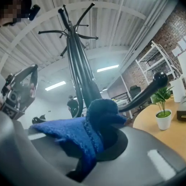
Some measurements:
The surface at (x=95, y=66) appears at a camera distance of 3071 mm.
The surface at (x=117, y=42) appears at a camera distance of 1703 mm.
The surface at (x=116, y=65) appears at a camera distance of 2527 mm.
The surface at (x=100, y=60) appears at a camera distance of 2681 mm.
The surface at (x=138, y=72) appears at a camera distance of 2261 mm.
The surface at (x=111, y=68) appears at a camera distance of 2611 mm.
